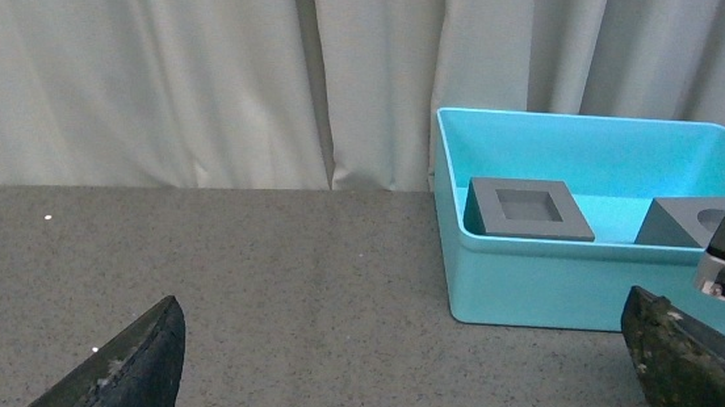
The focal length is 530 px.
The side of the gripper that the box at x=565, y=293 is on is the right.
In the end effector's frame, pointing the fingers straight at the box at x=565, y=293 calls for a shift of 6.6 in right and 7.9 in down.
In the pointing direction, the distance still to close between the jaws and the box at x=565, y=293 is 10.1 in.
